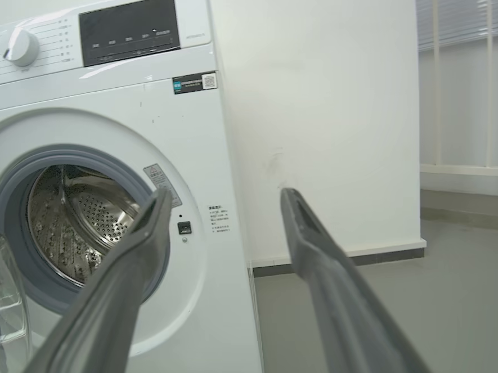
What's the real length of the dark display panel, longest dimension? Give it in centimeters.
15.1
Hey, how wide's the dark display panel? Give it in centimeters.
8.0
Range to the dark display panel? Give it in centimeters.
41.0
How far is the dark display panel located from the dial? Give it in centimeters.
16.6
